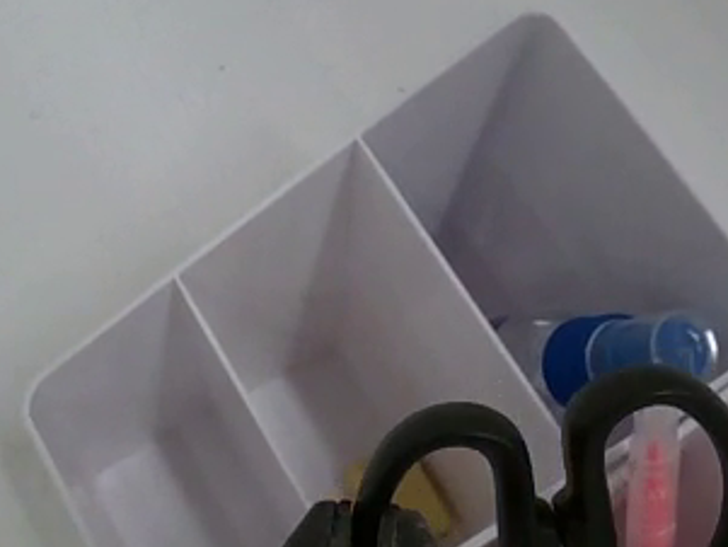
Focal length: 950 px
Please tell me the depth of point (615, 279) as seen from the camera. The depth is 22.5 centimetres.
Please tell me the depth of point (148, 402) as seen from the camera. The depth is 27.8 centimetres.
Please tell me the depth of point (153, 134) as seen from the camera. The depth is 36.4 centimetres.
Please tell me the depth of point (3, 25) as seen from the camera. The depth is 38.4 centimetres.
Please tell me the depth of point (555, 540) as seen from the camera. The depth is 14.8 centimetres.
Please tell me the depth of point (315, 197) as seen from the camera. The depth is 23.9 centimetres.
